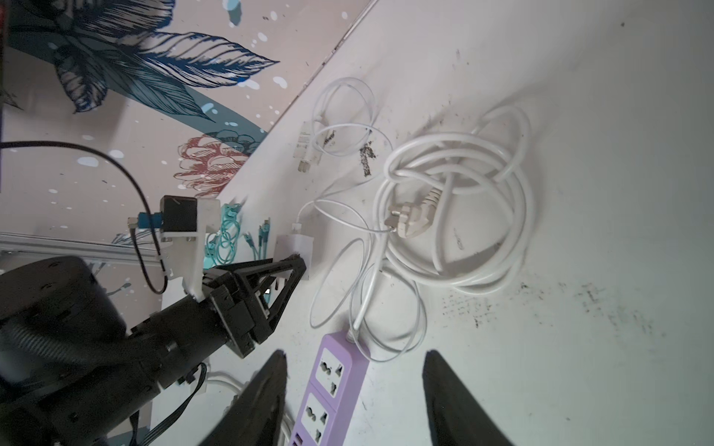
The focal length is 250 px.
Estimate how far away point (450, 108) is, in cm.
27.0
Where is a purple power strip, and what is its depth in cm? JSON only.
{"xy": [338, 372], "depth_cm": 26.6}
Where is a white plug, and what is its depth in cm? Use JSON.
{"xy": [412, 217], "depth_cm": 24.8}
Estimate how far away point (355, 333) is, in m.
0.282
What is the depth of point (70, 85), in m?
0.424
